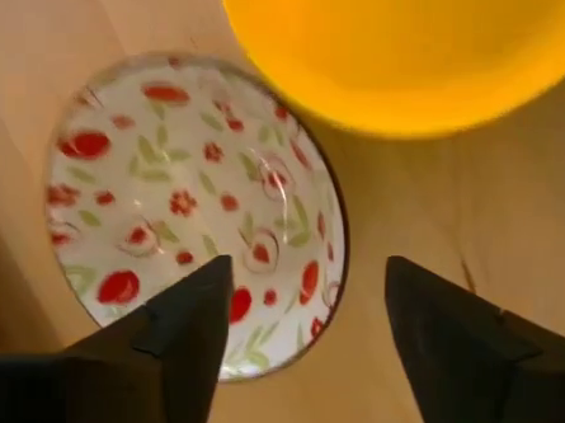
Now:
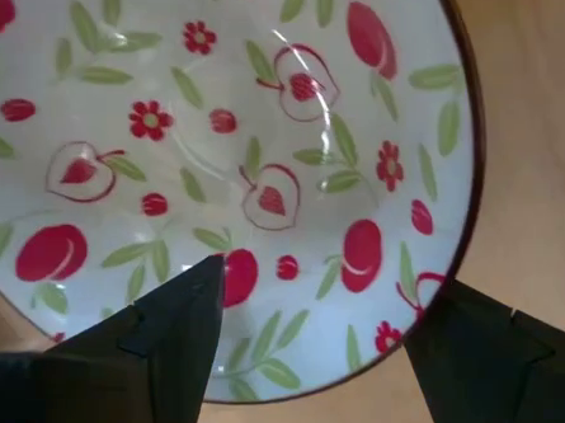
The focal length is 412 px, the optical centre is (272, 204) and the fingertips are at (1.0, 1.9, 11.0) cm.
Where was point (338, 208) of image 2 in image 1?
[301, 256]
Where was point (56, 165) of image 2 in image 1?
[124, 232]
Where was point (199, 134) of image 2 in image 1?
[214, 211]
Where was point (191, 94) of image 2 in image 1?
[208, 186]
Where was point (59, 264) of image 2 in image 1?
[121, 294]
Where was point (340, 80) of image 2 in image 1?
[295, 176]
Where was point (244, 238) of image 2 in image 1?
[243, 279]
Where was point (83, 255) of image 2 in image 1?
[136, 290]
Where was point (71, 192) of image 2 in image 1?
[131, 249]
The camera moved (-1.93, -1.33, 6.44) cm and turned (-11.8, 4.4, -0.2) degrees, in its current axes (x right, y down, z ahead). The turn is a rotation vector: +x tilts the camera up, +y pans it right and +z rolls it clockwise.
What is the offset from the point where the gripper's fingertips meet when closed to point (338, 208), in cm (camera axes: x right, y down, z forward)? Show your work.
Same point in image 1: (301, 256)
Lens distortion: small
Without the rotation = (301, 256) rotated by (11.8, -4.4, 0.2) degrees = (269, 171)
Shift in x = 269 − 338 = -69 px
Pixels from centre = 269 − 272 = -3 px
Depth = (focal length × move right − pixels from centre × move ahead) ÷ shift = (412 × (-1.93) − (-3) × 6.44) ÷ (-69) = (-795.16 − (-19.32)) ÷ (-69) = -775.84 ÷ (-69) = 11.2 cm
Right of the camera = (x − centre x) × depth ÷ focal length = (338 − 272) × 11.2 ÷ 412 = 1.8 cm
Down from the camera = (y − centre y) × depth ÷ focal length = (208 − 204) × 11.2 ÷ 412 = 0.1 cm
From the fingertips = (right, down, depth) − fingertips = (1.8, 0.1, 11.2) − (1.0, 1.9, 11.0) = (0.8, -1.8, 0.2) cm
Between the fingers? maybe
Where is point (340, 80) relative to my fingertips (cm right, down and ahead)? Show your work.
Same point in image 1: (295, 176)
Lens distortion: small
Without the rotation = (295, 176) rotated by (11.8, -4.4, 0.2) degrees = (264, 88)
Shift in x = 264 − 340 = -76 px
Pixels from centre = 264 − 272 = -8 px
Depth = (focal length × move right − pixels from centre × move ahead) ÷ shift = (412 × (-1.93) − (-8) × 6.44) ÷ (-76) = (-795.16 − (-51.52)) ÷ (-76) = -743.64 ÷ (-76) = 9.8 cm
Right of the camera = (x − centre x) × depth ÷ focal length = (340 − 272) × 9.8 ÷ 412 = 1.6 cm
Down from the camera = (y − centre y) × depth ÷ focal length = (80 − 204) × 9.8 ÷ 412 = -2.9 cm
From the fingertips = (right, down, depth) − fingertips = (1.6, -2.9, 9.8) − (1.0, 1.9, 11.0) = (0.6, -4.8, -1.2) cm
Between the fingers? no
